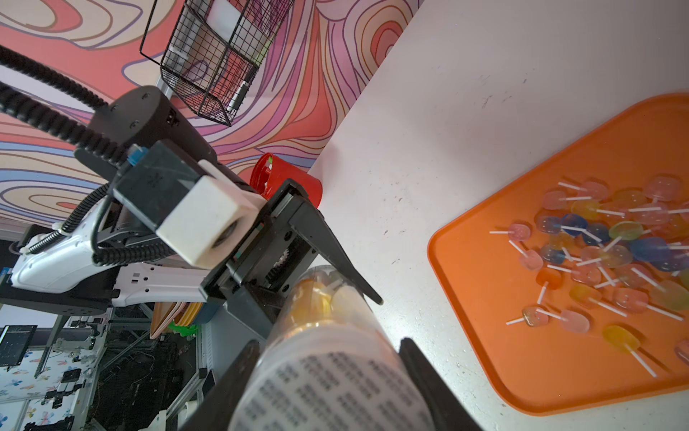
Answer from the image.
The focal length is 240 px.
<question>Camera distance of the point at (507,140)? Answer in inches. Digits only.</question>
<answer>14.0</answer>
<question>What's the camera depth reading for the point at (538,416)? Answer in inches. Digits only.</question>
<answer>9.9</answer>
<question>From where this photo was taken, how far away is the point at (431,131)? Answer in inches. Digits only.</question>
<answer>17.8</answer>
<question>Of the point at (271,107) and the point at (541,277), which one is farther from the camera?</question>
<answer>point at (271,107)</answer>
